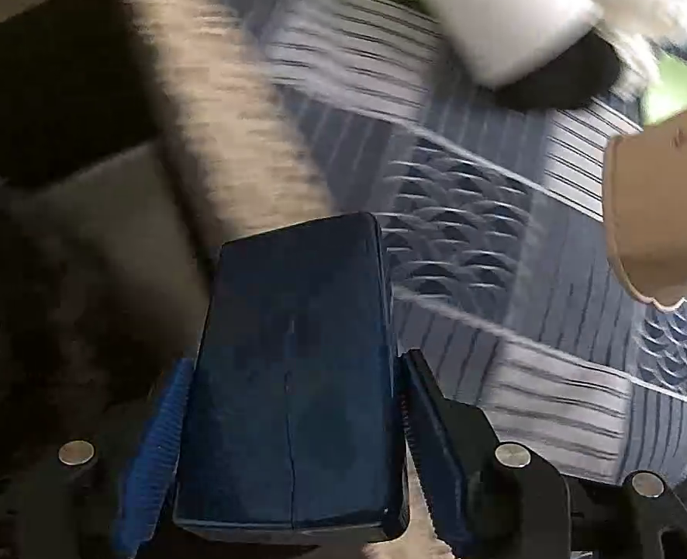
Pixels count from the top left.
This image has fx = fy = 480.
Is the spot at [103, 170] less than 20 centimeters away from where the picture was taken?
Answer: No
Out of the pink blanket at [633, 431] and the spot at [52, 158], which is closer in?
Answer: Pink blanket not visible
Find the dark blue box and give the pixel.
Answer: [296, 369]
